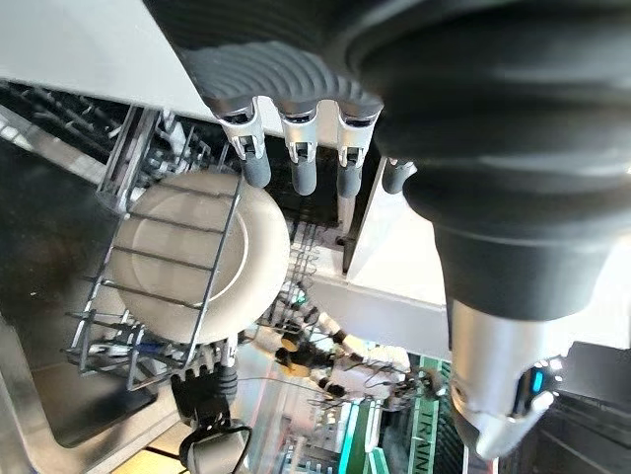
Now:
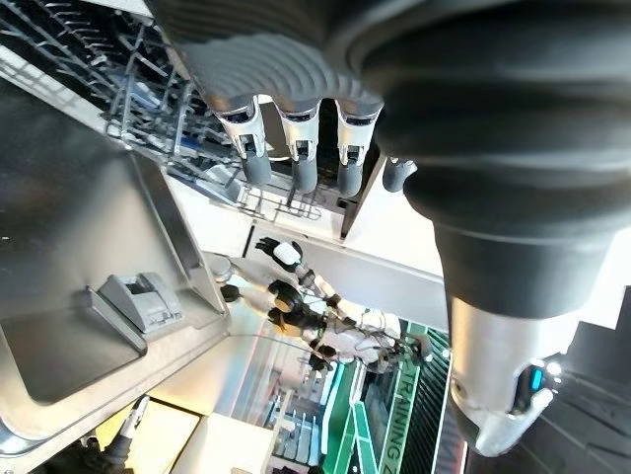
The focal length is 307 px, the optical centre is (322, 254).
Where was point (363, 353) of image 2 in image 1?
[373, 390]
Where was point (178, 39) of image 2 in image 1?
on the gripper
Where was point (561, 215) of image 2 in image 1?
on the gripper
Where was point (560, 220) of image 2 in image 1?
on the gripper
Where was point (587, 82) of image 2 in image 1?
on the gripper
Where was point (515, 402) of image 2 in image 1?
on the gripper
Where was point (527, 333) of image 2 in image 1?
on the gripper
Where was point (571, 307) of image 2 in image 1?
on the gripper
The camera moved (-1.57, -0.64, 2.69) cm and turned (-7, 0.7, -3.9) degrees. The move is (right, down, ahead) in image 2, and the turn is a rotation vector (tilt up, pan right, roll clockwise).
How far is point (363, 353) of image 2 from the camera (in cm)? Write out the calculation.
Same point in image 1: (373, 390)
Lens distortion: small
Without the rotation = (373, 390) rotated by (7, -0.7, 3.9) degrees = (359, 350)
Shift in x = 359 − 363 = -4 px, too small to triangulate
Depth by eye ≈ 129.9 cm
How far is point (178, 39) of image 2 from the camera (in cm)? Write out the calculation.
Same point in image 1: it moves with the camera, so can't triangulate
Depth by eye ≈ 8.3 cm
